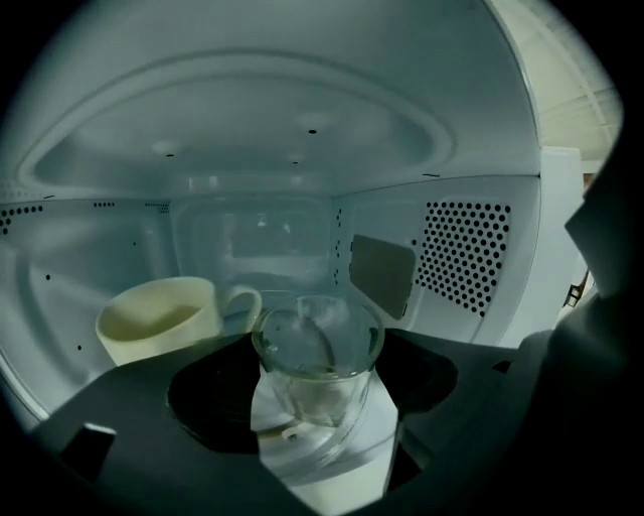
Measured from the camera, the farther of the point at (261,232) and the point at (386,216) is the point at (261,232).
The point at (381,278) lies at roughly 153 millimetres from the camera.
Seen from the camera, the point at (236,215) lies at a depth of 219 millimetres.
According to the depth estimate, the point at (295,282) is 267 millimetres from the camera.
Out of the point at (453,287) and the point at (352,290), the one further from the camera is the point at (352,290).
